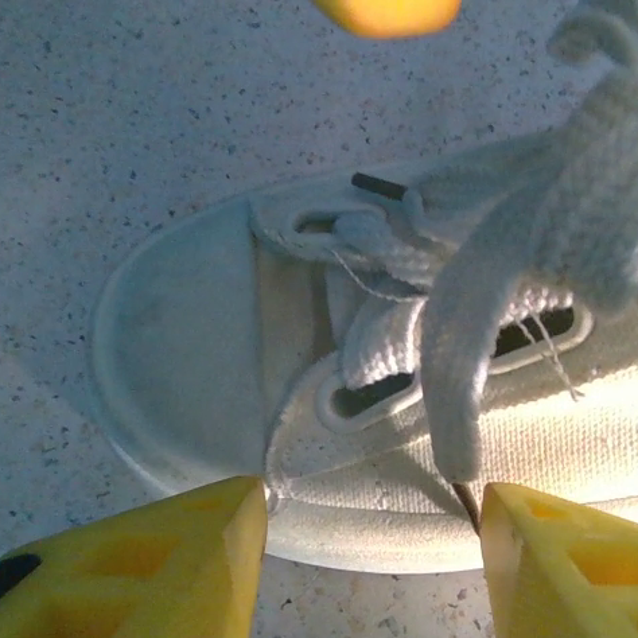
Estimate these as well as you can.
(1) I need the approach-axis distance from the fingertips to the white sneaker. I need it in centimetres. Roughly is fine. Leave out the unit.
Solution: 3
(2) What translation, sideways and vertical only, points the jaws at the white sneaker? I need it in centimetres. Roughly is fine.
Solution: left 2 and up 2
